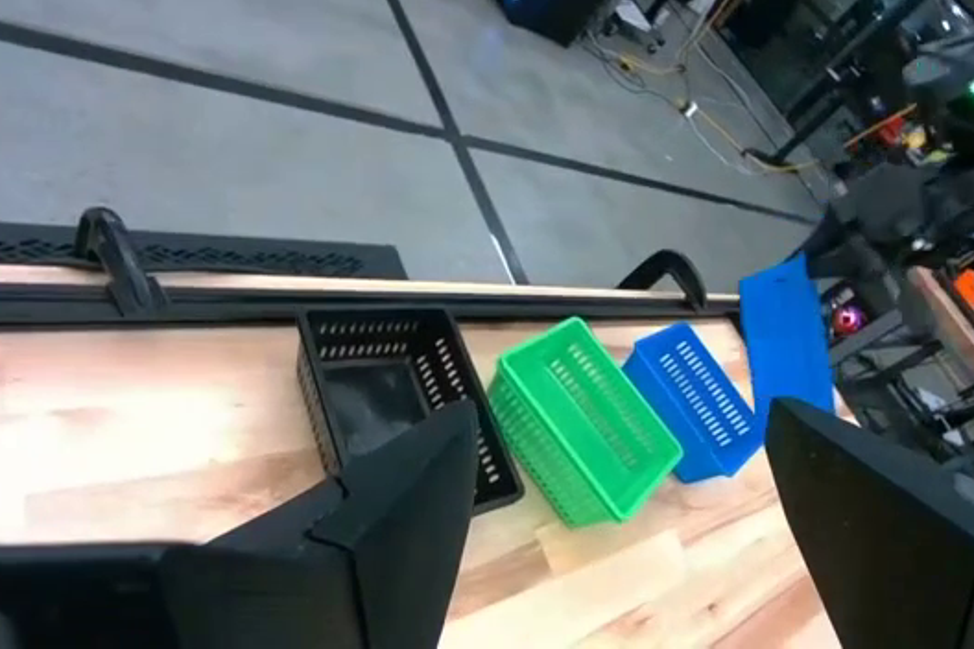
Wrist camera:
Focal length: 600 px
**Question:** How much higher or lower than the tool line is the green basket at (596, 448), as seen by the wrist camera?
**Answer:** 23.6 cm down.

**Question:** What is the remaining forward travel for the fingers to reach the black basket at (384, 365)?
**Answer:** ~31.3 cm.

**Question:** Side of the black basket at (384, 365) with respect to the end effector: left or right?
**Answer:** Left.

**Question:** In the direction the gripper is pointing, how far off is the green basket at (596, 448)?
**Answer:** ~37.2 cm.

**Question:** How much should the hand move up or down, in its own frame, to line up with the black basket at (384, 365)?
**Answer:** 12.8 cm down.

